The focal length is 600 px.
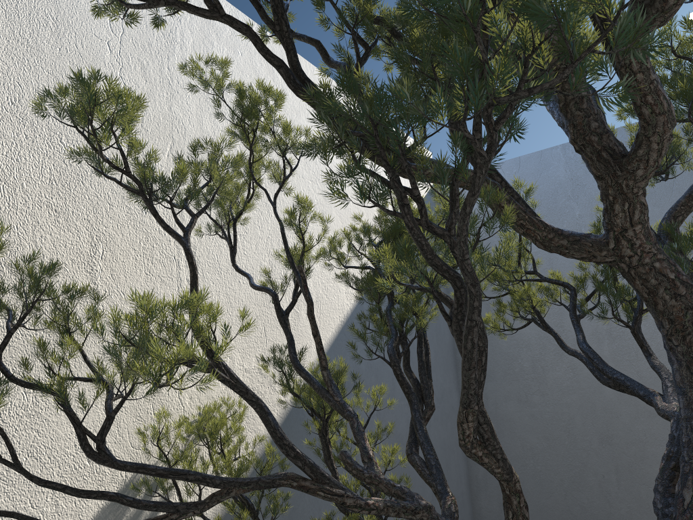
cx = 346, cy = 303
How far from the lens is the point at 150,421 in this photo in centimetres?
216

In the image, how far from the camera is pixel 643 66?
3.60 feet

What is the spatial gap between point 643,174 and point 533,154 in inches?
135

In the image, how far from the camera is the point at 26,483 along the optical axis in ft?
5.75

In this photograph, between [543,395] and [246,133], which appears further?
[543,395]

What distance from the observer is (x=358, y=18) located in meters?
1.52

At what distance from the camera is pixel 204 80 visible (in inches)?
77.8

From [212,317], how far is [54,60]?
4.42 ft

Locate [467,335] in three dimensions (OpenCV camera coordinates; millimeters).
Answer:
(207, 55, 1025)

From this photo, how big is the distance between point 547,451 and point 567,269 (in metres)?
1.29

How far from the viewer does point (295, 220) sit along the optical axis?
1905mm

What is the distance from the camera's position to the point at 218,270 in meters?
2.58

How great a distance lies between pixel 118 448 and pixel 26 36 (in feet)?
4.61

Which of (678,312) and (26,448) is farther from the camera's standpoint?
(26,448)

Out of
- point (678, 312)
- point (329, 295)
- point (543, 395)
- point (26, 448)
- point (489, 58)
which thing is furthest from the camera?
point (543, 395)

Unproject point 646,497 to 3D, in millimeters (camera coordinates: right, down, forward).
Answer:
(1936, 1250, 3861)

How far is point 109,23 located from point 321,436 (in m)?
1.75

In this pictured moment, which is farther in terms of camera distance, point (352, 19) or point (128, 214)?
point (128, 214)

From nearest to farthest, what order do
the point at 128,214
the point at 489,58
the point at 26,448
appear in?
the point at 489,58, the point at 26,448, the point at 128,214

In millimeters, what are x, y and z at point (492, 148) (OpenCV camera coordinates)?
(208, -220, 852)

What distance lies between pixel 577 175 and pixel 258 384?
2.91 metres

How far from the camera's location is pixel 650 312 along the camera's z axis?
1400 millimetres

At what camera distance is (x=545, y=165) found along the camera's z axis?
4429 millimetres
